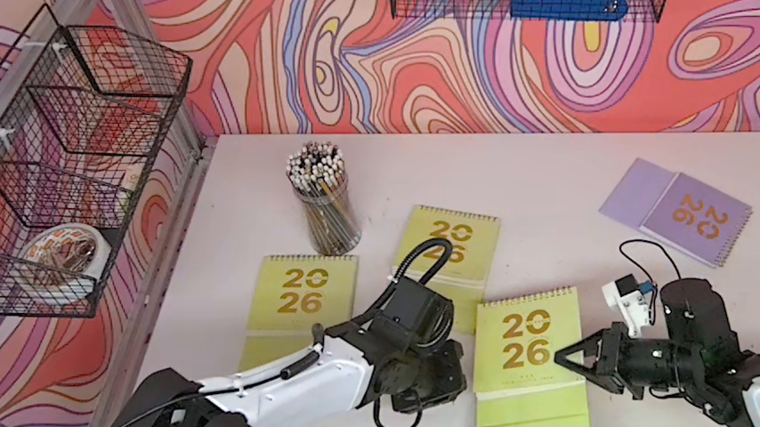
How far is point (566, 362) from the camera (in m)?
0.828
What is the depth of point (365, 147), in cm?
125.0
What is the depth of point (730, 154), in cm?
123.0
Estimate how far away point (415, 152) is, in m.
1.254
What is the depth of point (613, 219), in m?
1.115
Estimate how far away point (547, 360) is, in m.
0.848
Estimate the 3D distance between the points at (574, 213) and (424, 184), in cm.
29.3
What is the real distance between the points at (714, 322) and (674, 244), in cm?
38.1
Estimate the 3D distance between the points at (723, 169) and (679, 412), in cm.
49.1
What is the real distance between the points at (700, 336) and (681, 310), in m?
0.034
